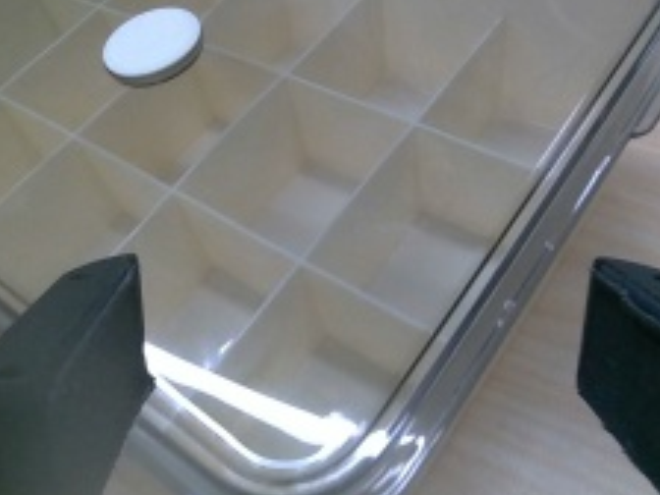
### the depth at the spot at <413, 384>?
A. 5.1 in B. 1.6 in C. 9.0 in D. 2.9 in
A. 5.1 in

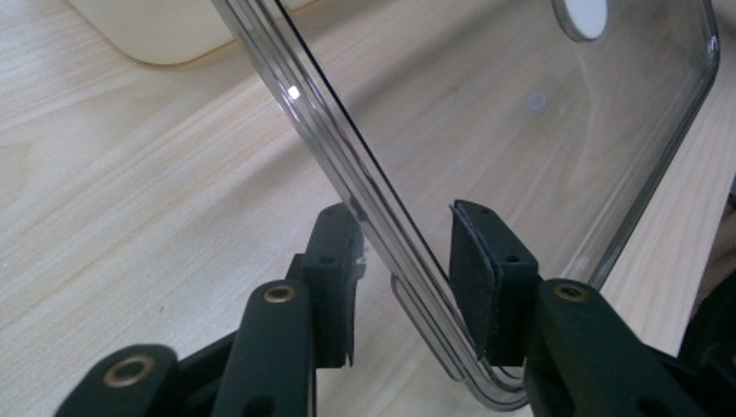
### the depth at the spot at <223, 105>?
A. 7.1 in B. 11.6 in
A. 7.1 in

